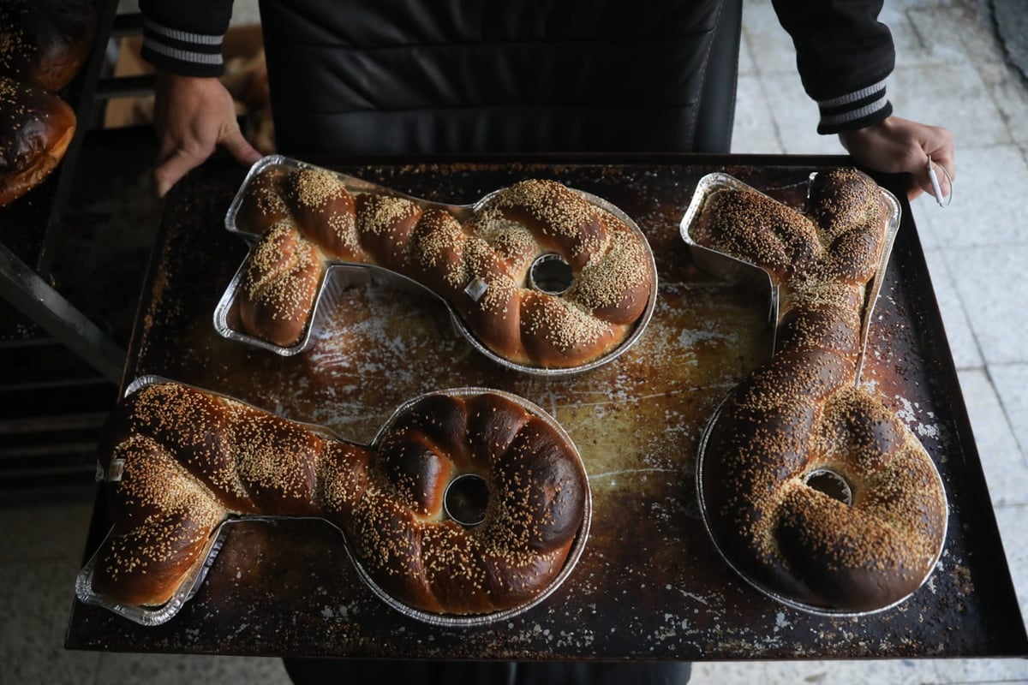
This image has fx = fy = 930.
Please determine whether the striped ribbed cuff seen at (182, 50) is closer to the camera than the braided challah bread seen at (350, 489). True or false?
false
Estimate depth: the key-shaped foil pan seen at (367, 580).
66.5 cm
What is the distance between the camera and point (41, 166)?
78.5 cm
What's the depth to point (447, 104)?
86.8 cm
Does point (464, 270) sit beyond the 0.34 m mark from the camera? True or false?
true
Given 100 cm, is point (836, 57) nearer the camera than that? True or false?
true
